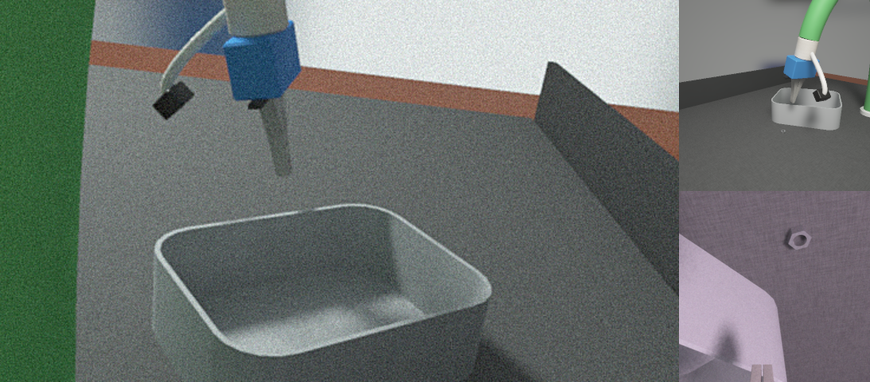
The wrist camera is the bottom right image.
Operator: Is the nut on the left or right of the gripper as seen in the photo?
Robot: right
Operator: Forward gap along the gripper's pointing direction between gripper tips and the nut? (Unit: millimetres)
Robot: 114 mm
